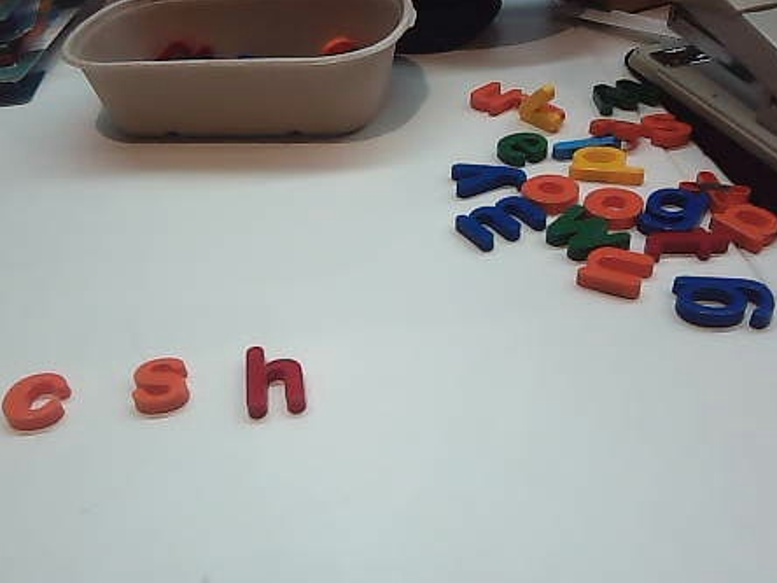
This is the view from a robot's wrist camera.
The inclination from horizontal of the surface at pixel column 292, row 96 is 74 degrees.
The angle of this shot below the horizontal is 38 degrees.
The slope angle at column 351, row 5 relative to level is 74 degrees.
